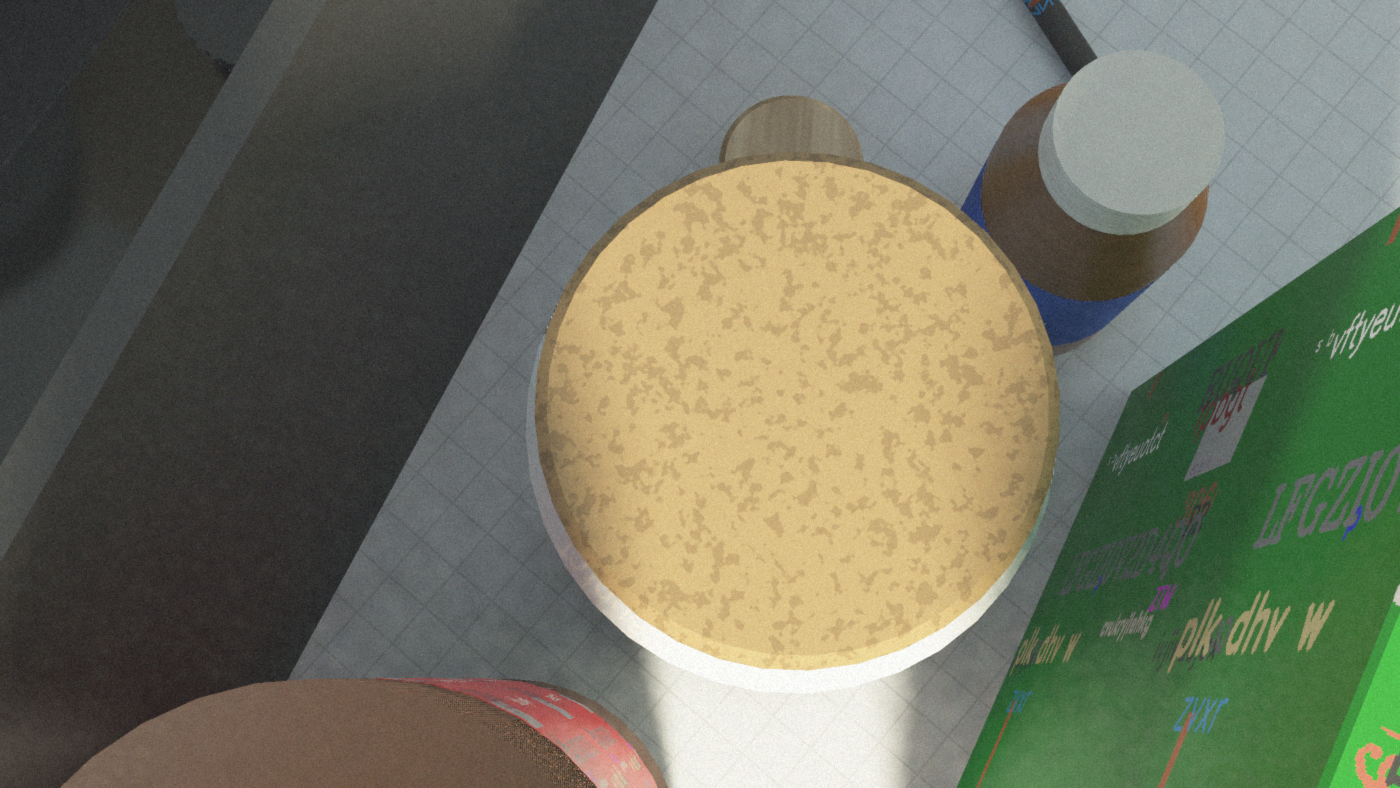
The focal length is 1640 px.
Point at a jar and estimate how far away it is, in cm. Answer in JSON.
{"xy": [793, 422], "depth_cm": 23.4}
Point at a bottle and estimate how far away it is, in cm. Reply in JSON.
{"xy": [1101, 187], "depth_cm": 28.4}
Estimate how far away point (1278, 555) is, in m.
0.210
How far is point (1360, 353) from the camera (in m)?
0.215
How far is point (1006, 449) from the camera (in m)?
0.233
